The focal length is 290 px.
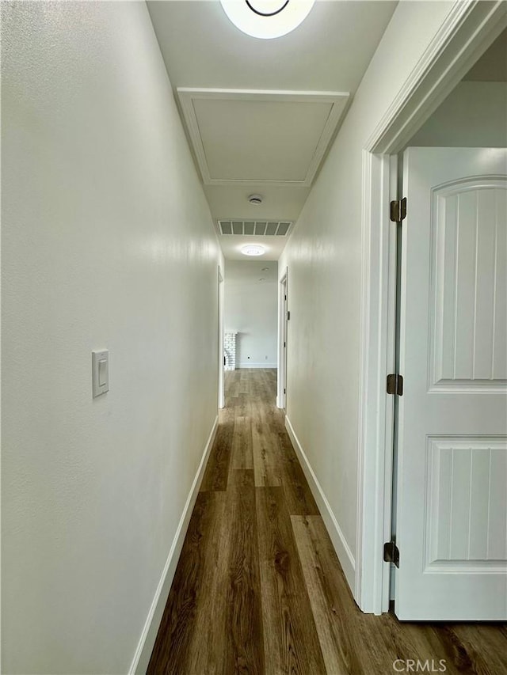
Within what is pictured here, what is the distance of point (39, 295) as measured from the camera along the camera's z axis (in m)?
0.53

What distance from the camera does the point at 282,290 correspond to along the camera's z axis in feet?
15.3

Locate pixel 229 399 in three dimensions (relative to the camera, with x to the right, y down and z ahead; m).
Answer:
(-0.43, 1.11, 5.23)

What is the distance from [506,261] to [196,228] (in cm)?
182

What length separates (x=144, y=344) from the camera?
42.5 inches

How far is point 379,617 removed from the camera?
4.26ft

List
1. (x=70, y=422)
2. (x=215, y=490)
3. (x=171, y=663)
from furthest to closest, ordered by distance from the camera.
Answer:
(x=215, y=490), (x=171, y=663), (x=70, y=422)

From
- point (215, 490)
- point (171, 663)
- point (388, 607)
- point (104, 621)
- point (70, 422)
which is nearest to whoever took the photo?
point (70, 422)

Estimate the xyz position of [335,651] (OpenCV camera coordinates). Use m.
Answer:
(0.33, 1.25, 1.16)

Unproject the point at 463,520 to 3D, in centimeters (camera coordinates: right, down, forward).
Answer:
(92, 80, 128)

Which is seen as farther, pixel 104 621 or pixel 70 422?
pixel 104 621

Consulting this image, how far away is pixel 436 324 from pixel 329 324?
2.38ft

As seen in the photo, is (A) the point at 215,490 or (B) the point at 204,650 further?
(A) the point at 215,490

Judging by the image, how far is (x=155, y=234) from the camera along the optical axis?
1.19 m

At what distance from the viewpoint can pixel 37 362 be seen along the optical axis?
0.53m

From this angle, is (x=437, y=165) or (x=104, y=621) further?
(x=437, y=165)

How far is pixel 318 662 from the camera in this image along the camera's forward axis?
1.12 meters

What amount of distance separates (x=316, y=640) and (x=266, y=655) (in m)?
0.22

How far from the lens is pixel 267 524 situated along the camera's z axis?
1.89 m

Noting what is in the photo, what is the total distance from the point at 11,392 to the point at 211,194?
2.50 meters

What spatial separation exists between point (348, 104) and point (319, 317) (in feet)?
4.12

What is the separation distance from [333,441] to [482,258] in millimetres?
1210

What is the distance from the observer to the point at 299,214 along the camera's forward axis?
3004mm
